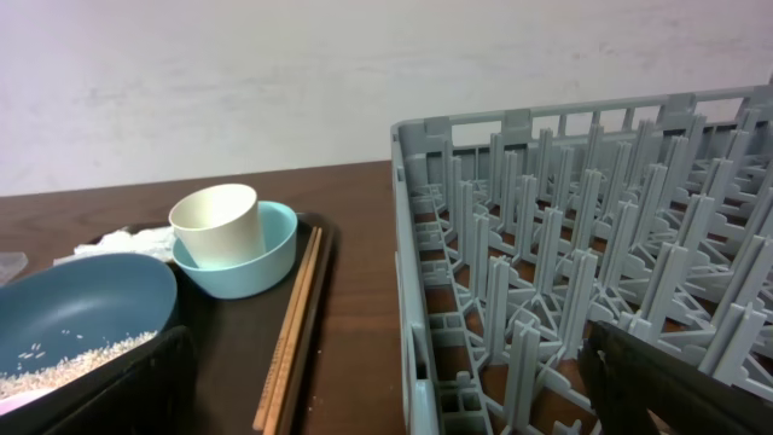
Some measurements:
left or right of the jaws: the white cup
=> Left
left or right of the jaws: the light blue bowl at (237, 282)
=> Left
From the tips of the fingers, how far forward along the approach axis is the white cup? A rough figure will do.
=> 22 cm
By how much should the gripper move forward to bring its tips level with the light blue bowl at (237, 282)? A rough figure will do.
=> 22 cm
